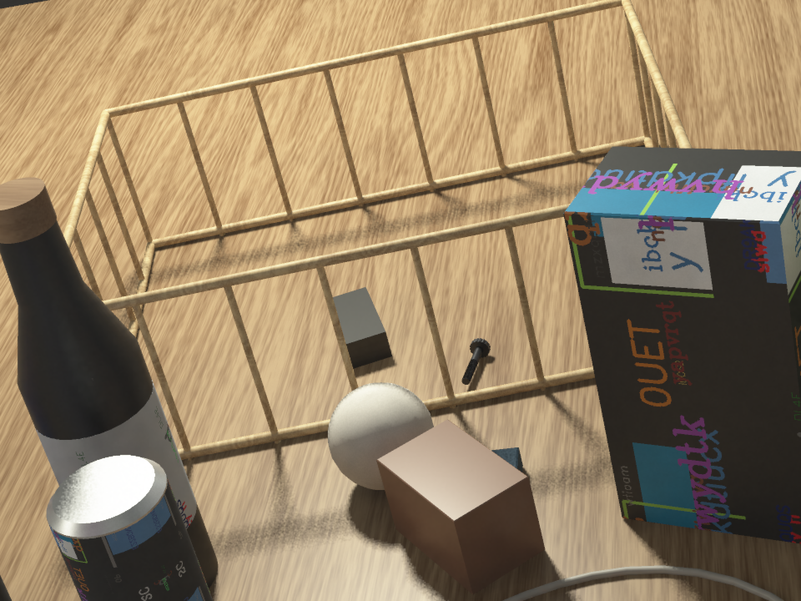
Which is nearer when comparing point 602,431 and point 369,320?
point 602,431

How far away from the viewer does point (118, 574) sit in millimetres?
681

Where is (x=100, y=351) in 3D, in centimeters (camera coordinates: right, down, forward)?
(-13.9, 2.4, 75.3)

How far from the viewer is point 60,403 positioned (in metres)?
0.753

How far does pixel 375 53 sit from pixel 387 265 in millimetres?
144

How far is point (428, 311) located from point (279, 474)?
4.86 inches

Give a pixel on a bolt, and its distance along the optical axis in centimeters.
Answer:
[477,352], 94.7 centimeters

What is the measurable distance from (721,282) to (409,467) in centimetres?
19.1

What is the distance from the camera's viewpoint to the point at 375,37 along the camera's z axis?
1.419 m

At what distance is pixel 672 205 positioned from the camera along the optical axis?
0.701 meters

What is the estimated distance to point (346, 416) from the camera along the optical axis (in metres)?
0.843

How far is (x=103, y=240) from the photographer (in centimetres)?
104.0

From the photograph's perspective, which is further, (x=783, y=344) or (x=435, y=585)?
(x=435, y=585)

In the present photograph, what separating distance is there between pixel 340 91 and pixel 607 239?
2.140ft

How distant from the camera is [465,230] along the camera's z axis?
860 mm

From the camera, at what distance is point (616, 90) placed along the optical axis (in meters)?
1.222

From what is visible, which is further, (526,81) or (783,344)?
(526,81)

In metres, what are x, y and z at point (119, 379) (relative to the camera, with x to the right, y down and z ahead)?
(-0.131, 0.037, 0.759)
